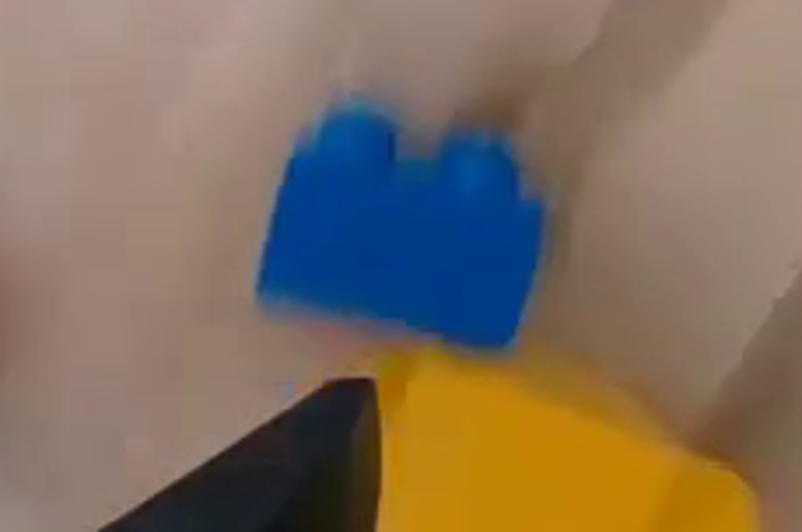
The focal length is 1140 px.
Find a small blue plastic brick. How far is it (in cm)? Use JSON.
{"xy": [404, 229], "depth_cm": 13.3}
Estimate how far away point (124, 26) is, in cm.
15.4
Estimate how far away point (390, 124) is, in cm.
16.2
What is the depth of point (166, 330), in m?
0.163
